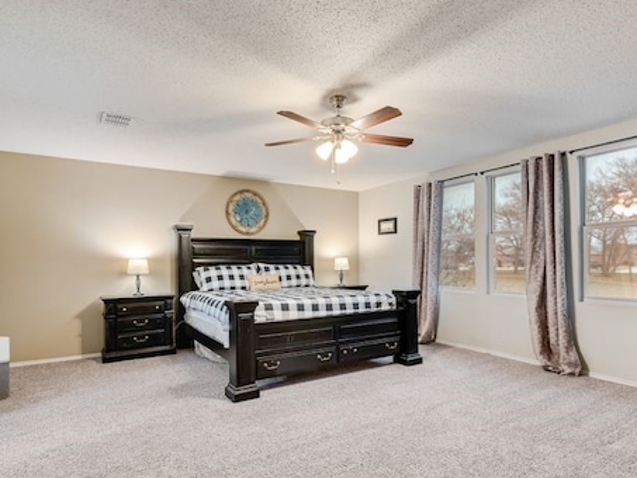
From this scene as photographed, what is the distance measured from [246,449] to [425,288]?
3.81 meters

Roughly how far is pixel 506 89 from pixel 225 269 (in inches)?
153

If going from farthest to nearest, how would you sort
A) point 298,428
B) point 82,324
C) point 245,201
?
point 245,201, point 82,324, point 298,428

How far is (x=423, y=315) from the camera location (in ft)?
19.1

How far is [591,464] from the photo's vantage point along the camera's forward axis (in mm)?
2469

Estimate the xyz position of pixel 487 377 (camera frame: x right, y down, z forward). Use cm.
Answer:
(163, 135, 420)

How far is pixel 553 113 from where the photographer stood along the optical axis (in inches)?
147

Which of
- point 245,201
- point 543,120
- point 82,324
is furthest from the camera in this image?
point 245,201

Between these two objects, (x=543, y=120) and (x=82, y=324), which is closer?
(x=543, y=120)

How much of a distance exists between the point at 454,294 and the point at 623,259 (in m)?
1.94

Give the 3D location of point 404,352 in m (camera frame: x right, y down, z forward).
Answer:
(0.93, 1.25, 4.69)

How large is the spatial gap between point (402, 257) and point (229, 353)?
3560 mm

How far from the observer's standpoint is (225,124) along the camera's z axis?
375 centimetres

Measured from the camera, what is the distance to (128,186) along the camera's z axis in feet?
17.2

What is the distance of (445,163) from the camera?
18.2 ft

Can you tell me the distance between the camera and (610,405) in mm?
3440

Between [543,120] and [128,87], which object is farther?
[543,120]

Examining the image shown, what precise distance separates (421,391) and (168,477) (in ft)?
7.53

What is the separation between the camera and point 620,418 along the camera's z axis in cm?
318

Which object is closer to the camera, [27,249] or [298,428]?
[298,428]

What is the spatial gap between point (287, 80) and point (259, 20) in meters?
0.73

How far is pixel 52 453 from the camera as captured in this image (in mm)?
2443

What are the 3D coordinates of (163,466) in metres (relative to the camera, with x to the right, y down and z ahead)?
(-0.89, 1.30, 2.33)
